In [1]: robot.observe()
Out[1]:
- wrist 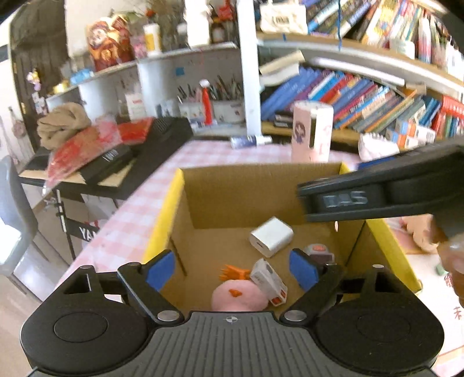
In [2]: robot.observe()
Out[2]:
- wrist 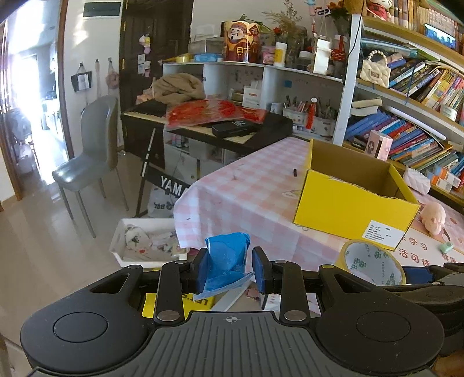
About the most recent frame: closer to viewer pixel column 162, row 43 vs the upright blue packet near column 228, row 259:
the upright blue packet near column 228, row 259
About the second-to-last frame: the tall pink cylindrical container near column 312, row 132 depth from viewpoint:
373 millimetres
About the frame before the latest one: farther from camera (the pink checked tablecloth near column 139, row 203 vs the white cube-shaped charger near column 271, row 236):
the pink checked tablecloth
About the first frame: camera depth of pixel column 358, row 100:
529 millimetres
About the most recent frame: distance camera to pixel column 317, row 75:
755 millimetres
